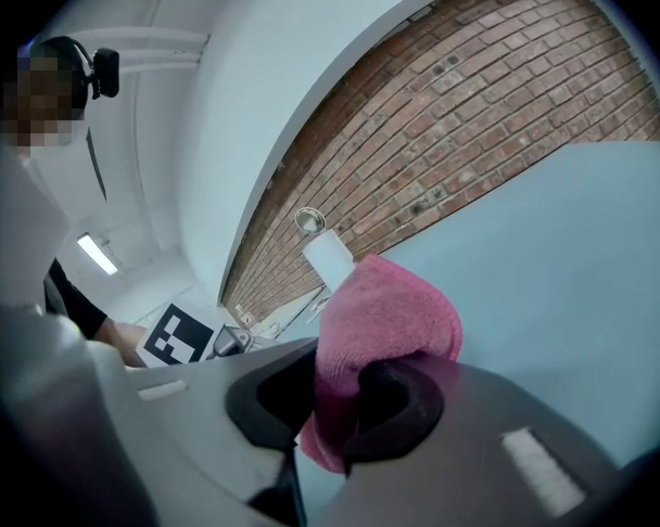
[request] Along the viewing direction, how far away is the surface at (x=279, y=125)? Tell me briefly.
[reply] Close to 535 mm.
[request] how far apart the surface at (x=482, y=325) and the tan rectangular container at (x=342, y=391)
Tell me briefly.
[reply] I don't see a tan rectangular container.
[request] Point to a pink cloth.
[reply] (x=388, y=309)
